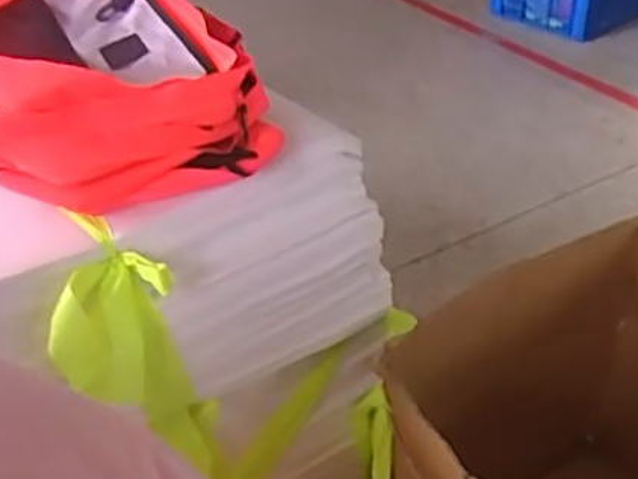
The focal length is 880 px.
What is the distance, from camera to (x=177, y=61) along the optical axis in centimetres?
106.8

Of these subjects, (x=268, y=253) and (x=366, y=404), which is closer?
(x=268, y=253)

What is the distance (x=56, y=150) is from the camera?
2.866 ft

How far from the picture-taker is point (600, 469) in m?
1.74

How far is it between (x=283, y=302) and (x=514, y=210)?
1.70m

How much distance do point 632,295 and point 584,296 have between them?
0.251 ft

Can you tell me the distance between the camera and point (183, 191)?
96.0 centimetres

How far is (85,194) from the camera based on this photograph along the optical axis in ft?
2.97

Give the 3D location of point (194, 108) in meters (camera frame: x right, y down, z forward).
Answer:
(-0.132, -0.139, 0.926)

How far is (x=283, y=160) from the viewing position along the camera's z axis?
3.292 feet

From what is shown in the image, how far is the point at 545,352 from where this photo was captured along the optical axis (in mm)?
1598

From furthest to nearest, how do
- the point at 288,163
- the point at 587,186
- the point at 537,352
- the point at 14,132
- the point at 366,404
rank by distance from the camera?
the point at 587,186 → the point at 537,352 → the point at 366,404 → the point at 288,163 → the point at 14,132

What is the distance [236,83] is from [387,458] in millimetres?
555

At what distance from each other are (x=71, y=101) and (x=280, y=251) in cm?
30.4

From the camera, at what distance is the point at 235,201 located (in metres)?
0.99

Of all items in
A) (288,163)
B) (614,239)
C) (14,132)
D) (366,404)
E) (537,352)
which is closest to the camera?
(14,132)

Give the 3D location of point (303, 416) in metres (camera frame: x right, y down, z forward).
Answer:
(-0.021, 0.232, 1.161)

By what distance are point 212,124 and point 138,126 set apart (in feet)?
0.27

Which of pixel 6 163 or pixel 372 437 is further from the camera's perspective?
pixel 372 437

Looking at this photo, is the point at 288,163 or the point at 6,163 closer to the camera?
the point at 6,163

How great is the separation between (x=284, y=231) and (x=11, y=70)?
1.158ft

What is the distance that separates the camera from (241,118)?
99.2cm

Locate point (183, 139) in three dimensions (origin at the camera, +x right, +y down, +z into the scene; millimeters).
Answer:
(-145, -107, 936)
